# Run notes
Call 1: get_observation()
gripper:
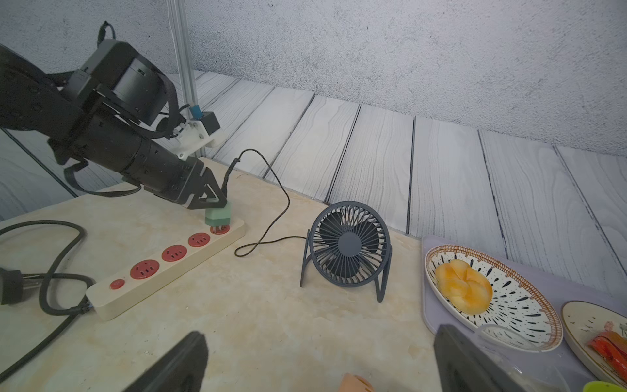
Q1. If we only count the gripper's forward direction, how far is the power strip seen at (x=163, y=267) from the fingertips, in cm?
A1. 20.4 cm more.

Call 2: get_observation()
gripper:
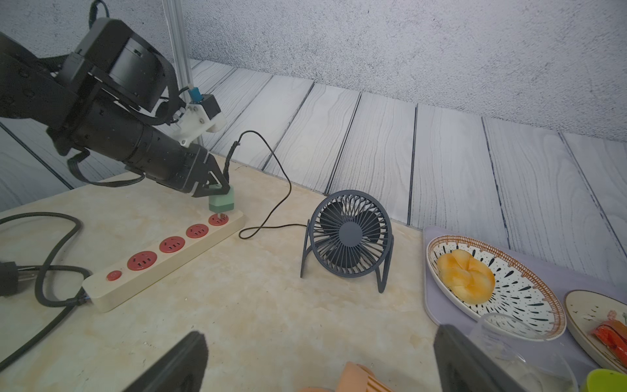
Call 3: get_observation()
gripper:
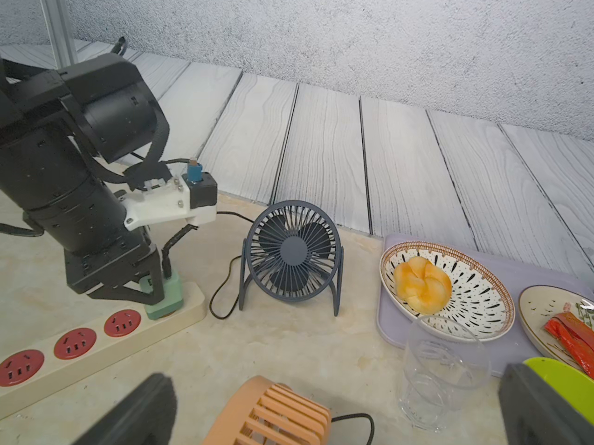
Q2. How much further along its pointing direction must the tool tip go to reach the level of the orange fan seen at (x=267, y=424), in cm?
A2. About 5.4 cm, forward only.

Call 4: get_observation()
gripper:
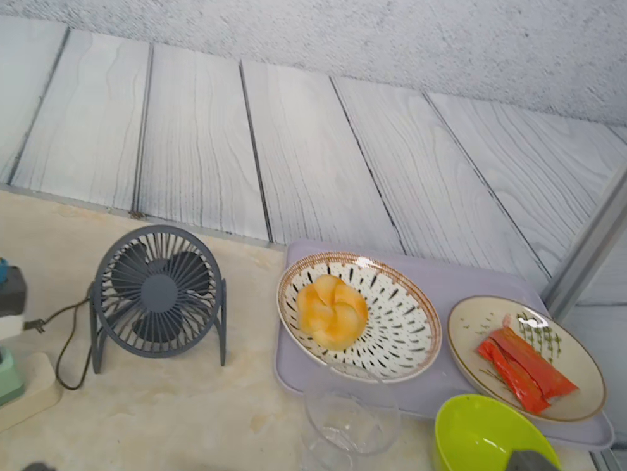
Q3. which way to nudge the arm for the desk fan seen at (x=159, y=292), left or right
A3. Left, judging by the image.

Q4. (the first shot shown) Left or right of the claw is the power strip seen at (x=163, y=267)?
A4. Left, as far as I can tell.

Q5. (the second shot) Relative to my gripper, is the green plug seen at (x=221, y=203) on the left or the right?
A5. From what I can see, left.

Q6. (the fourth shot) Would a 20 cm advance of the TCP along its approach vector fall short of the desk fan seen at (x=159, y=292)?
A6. Yep

